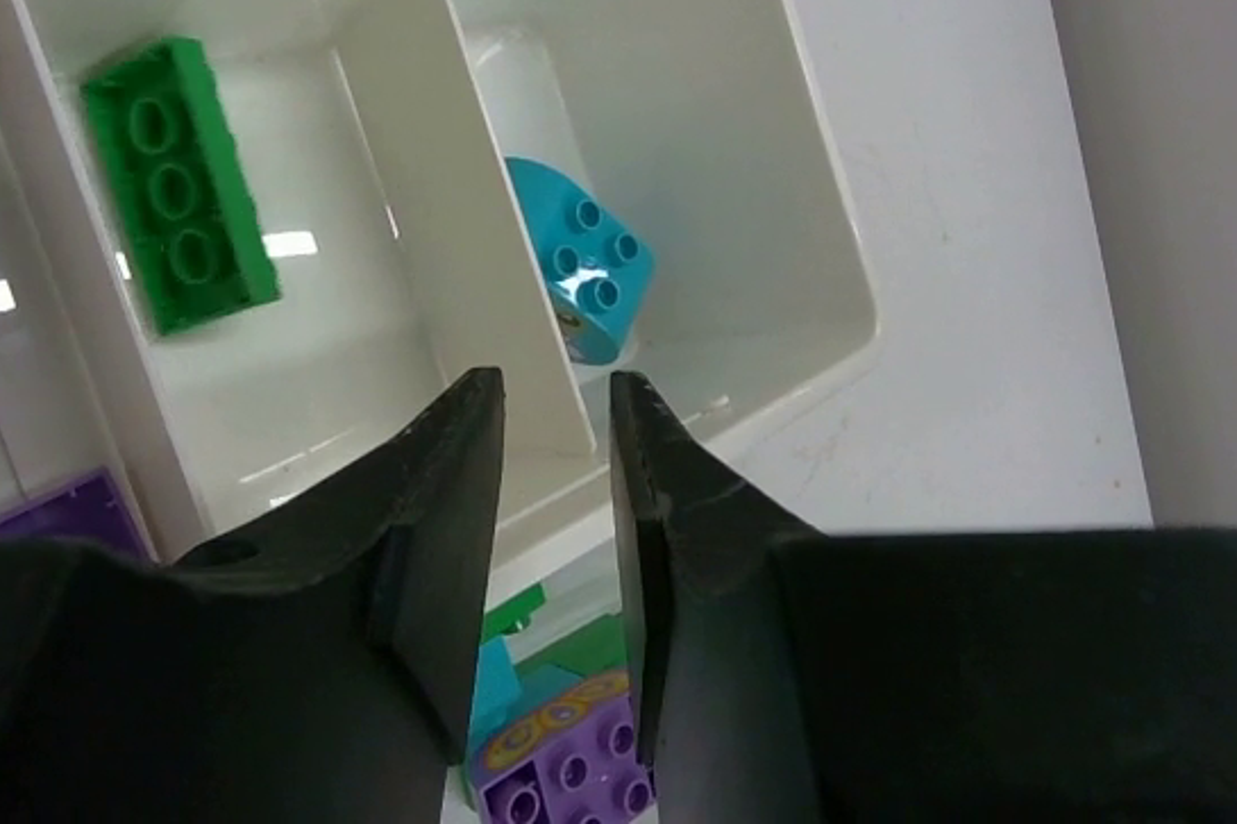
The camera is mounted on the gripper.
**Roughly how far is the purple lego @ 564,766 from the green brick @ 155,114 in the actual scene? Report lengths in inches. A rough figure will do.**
approximately 7 inches

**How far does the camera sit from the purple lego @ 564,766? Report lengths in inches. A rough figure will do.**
approximately 9 inches

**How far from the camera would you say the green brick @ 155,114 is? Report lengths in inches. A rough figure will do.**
approximately 8 inches

